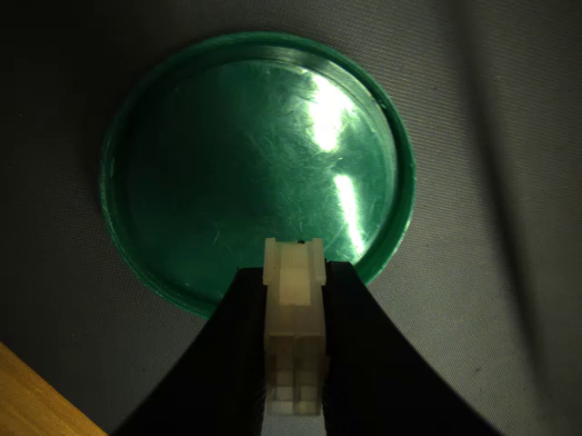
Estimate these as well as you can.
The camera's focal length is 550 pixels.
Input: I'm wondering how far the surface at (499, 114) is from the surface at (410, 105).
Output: 1.1 in.
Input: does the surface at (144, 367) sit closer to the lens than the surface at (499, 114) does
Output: Nope.
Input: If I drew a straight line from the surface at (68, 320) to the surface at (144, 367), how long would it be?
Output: 1.2 in.
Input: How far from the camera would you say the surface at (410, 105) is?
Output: 6.4 in.
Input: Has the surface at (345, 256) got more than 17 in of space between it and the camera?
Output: Nope.
